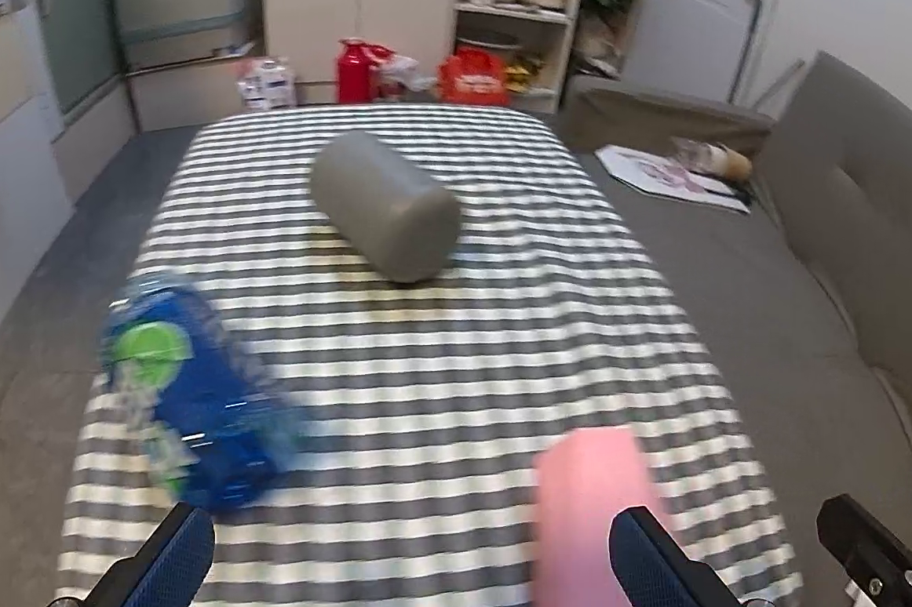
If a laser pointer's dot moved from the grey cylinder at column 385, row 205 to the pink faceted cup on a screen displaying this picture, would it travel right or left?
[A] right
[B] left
A
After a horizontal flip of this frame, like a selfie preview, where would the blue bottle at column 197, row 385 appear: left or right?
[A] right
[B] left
A
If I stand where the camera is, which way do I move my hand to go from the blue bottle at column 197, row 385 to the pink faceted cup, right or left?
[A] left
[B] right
B
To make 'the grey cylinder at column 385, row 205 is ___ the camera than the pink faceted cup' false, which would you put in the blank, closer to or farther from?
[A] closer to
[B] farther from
A
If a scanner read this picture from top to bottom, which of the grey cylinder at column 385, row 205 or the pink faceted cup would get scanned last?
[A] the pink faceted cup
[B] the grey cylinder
A
